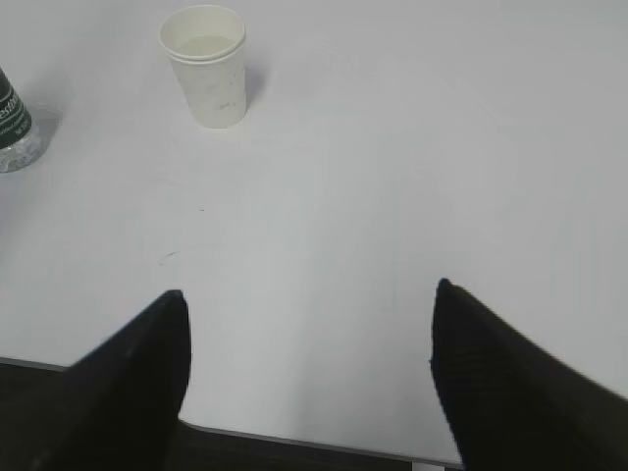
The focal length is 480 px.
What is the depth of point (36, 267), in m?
0.38
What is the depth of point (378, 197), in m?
0.42
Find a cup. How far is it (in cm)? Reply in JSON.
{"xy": [201, 36], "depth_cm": 43.4}
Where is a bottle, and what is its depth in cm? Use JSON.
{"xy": [23, 147], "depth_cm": 43.3}
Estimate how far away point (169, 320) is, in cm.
10.5
